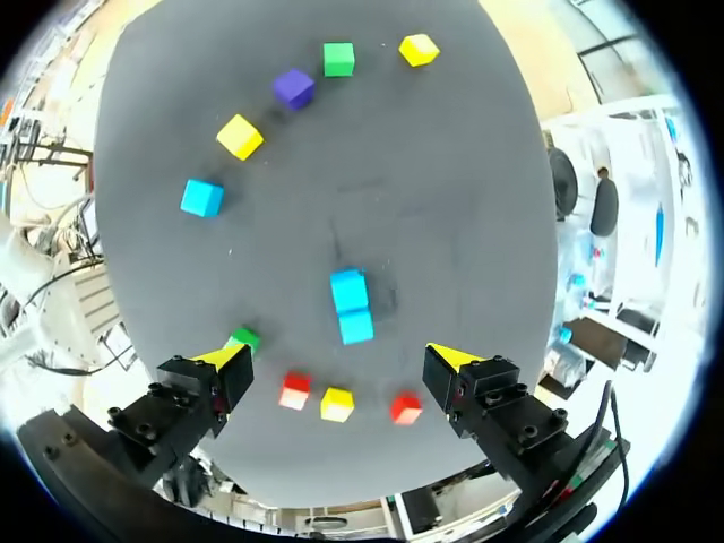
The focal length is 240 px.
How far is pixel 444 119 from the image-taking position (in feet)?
0.727

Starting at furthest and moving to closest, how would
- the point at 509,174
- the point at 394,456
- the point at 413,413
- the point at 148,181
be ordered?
the point at 394,456, the point at 413,413, the point at 509,174, the point at 148,181

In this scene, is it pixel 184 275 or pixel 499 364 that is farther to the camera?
pixel 184 275

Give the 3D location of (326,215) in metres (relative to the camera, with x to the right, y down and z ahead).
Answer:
(-0.019, -0.047, 0.233)

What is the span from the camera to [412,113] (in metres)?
0.218

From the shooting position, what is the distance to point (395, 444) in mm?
316

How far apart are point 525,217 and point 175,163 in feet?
1.454

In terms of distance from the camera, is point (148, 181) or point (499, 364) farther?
point (148, 181)

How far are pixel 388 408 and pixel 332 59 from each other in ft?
1.428

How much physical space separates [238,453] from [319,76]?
57.5 cm

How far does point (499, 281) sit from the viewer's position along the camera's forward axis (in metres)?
0.270

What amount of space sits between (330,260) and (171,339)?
0.780 feet

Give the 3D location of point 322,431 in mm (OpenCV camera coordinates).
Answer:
(-34, 252, 292)

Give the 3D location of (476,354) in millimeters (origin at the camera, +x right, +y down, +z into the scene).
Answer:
(190, 133, 292)

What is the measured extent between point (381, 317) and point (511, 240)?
20.1 centimetres

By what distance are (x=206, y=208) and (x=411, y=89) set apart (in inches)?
9.88

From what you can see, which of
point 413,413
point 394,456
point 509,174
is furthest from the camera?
point 394,456

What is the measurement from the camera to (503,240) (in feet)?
0.850

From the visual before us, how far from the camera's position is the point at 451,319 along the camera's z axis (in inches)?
10.73

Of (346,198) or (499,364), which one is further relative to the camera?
(346,198)

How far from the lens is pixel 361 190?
0.231 m

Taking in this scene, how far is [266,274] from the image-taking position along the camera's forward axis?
9.37 inches

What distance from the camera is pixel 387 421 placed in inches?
11.79
